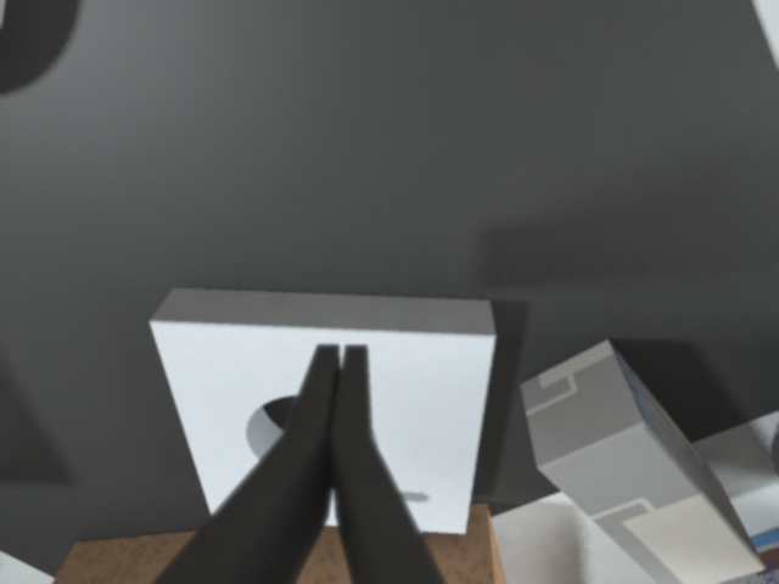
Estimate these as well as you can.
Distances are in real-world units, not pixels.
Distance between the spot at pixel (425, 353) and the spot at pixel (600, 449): 2.0 inches
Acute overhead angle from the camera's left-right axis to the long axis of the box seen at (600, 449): 49 deg
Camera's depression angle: 55 deg
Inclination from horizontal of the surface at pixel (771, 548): 58 deg
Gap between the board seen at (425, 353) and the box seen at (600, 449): 0.5 inches
